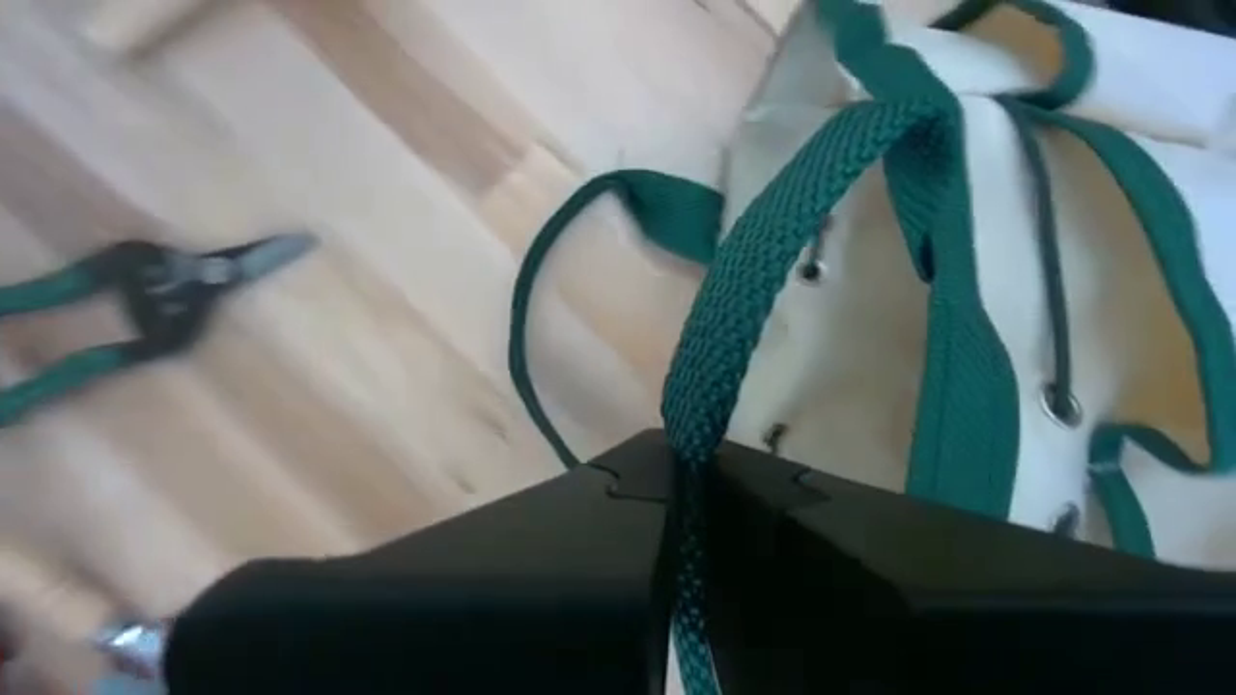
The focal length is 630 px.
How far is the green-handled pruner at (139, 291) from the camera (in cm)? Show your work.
Actual size ≈ 4.6 cm
Endpoints: (119, 243), (166, 353)
Size in pixels = √((166 − 119)² + (353 − 243)²) = 120 px
Distance from the camera = focal length × actual size ÷ size in pixels = 630 × 4.6 ÷ 120 = 24.1 cm
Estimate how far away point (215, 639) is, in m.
0.04
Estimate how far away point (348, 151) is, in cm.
24.6
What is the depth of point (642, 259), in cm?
24.7
